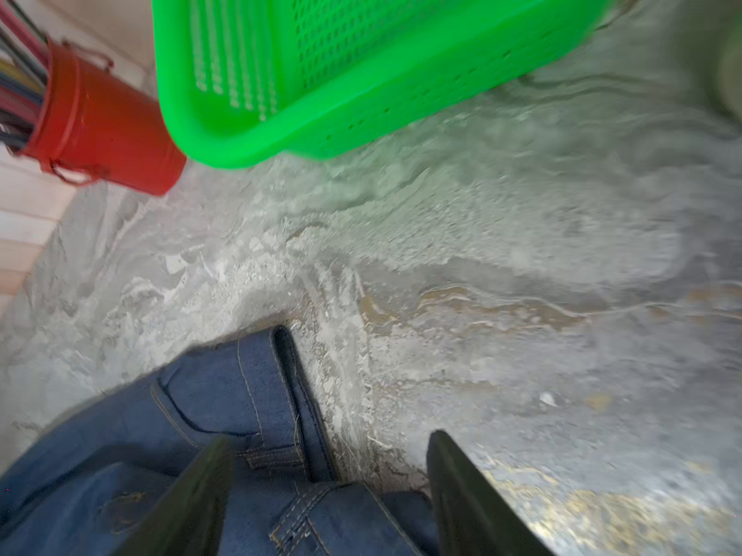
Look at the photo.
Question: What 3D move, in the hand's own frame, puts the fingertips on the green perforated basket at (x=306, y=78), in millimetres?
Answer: left 21 millimetres, up 108 millimetres and forward 225 millimetres

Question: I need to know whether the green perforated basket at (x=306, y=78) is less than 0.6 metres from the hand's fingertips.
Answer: yes

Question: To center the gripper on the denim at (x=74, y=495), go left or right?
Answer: left

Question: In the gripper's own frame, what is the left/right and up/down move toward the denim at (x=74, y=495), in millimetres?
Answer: left 260 millimetres and down 240 millimetres

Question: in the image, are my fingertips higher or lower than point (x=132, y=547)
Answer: higher

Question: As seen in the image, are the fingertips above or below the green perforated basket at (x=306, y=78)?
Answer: below

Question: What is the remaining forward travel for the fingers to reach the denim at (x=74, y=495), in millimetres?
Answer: 124 millimetres

